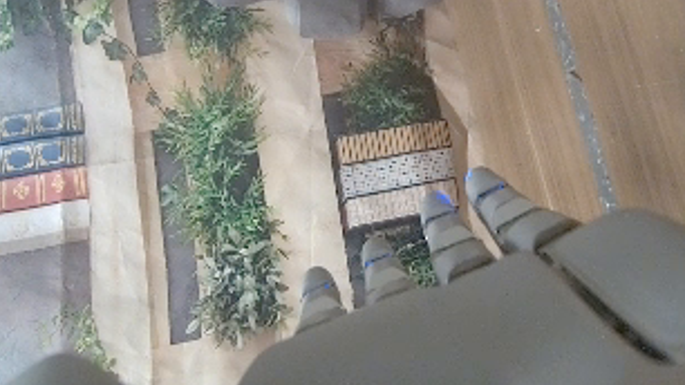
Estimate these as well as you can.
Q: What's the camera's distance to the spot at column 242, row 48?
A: roughly 0.537 m
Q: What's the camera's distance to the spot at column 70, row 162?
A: roughly 0.554 m
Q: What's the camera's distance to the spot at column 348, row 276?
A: roughly 0.523 m
